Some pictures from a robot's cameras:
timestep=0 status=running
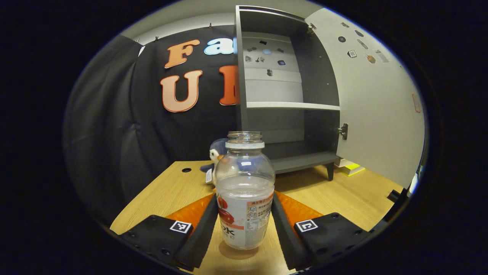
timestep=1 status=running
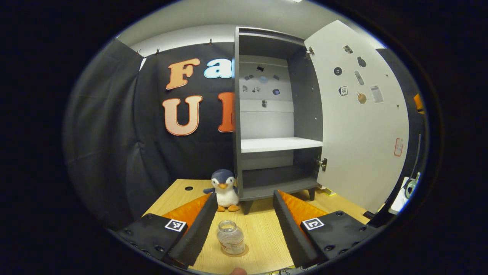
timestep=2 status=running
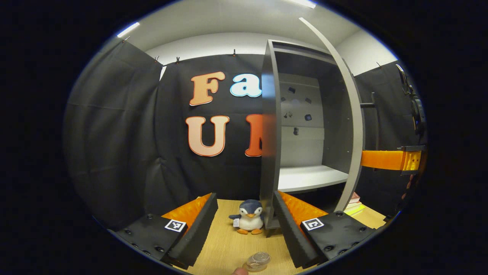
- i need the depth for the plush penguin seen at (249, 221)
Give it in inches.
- Approx. 17 inches.
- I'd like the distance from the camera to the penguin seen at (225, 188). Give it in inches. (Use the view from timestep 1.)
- Approx. 19 inches.
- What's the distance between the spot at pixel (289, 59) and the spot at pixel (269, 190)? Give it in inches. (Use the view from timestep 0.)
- Approx. 31 inches.
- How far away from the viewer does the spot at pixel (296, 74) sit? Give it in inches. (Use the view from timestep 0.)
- Approx. 22 inches.
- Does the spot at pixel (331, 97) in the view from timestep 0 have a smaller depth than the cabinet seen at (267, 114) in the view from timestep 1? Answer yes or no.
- Yes.
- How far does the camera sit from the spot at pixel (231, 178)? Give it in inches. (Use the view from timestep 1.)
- Approx. 19 inches.
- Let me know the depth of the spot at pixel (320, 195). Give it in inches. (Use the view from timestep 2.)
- Approx. 21 inches.
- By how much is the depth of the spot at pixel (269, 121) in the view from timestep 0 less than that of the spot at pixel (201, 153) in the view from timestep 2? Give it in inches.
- 10 inches.
